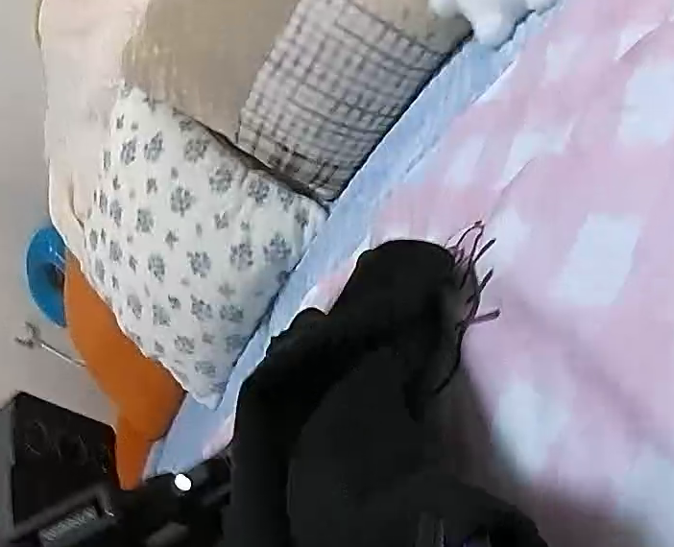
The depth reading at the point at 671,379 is 14 centimeters.
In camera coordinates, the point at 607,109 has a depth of 23 centimeters.
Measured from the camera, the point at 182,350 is 84 centimeters away.
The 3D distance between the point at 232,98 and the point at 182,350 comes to 38 centimeters.
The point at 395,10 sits 52 centimeters from the camera.
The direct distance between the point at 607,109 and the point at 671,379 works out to 14 centimeters.
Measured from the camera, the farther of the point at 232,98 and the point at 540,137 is the point at 232,98.
